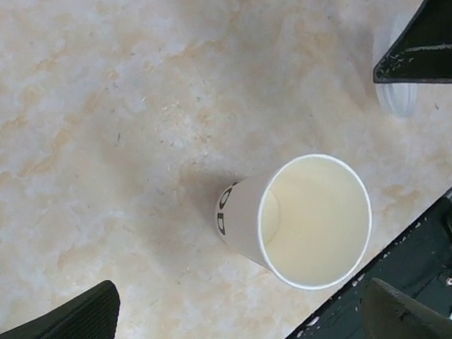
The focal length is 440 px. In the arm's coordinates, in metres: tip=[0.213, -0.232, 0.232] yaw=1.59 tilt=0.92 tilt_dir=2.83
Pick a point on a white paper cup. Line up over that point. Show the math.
White paper cup: at (293, 217)
Where the gripper would land: (130, 252)
Offset right in the picture ~ 0.134 m
Offset up in the picture ~ 0.029 m
Picture right, in the arm's axes = (cos(yaw), sin(yaw)) = (cos(1.59), sin(1.59)) = (-0.019, 1.000)
Picture up, in the arm's axes = (-sin(yaw), cos(yaw)) = (-1.000, -0.019)
Move = offset right * picture right + offset up * picture up = 0.134 * (-0.019, 1.000) + 0.029 * (-1.000, -0.019) = (-0.032, 0.133) m
Goal = tip + move = (0.213, -0.232) + (-0.032, 0.133) = (0.181, -0.099) m
Length of the move = sqrt((-0.032)**2 + 0.133**2) = 0.137 m
Already lined up (within 0.02 m)? 0.137 >= 0.02, so no
